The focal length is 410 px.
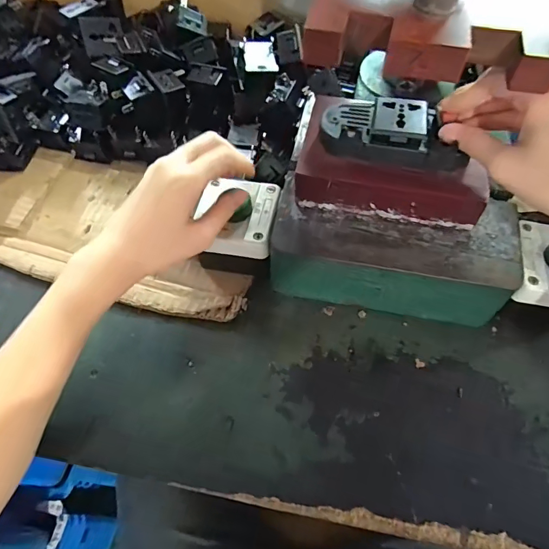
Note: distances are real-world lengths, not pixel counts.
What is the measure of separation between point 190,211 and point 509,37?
8.58 inches

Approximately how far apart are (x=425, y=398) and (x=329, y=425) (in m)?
0.08

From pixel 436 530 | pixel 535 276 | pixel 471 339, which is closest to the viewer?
pixel 436 530

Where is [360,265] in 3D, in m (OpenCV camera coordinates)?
(0.067, -0.007, 0.319)

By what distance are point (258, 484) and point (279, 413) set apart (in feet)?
0.17

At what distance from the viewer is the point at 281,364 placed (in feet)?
1.12

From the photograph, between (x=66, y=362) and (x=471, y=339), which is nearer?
(x=66, y=362)

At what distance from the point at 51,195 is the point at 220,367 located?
25.0 centimetres

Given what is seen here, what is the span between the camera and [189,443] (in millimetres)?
310

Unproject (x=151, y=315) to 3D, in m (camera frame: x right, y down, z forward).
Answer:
(-0.107, 0.035, 0.362)

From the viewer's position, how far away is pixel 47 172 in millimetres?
436

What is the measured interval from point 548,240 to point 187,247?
0.926 feet

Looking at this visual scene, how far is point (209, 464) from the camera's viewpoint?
305 millimetres

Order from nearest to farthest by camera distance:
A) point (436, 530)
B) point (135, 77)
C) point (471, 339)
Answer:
point (436, 530) → point (471, 339) → point (135, 77)

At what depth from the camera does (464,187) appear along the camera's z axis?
1.004 ft

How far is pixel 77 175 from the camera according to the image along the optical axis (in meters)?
0.44

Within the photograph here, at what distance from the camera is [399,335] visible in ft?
1.16

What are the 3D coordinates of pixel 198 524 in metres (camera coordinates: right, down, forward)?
(-0.077, 0.252, 0.417)

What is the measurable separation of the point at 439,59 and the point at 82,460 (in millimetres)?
350

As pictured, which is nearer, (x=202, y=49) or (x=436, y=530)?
(x=436, y=530)

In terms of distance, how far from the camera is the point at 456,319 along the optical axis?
0.35 meters

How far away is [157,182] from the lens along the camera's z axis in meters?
0.28
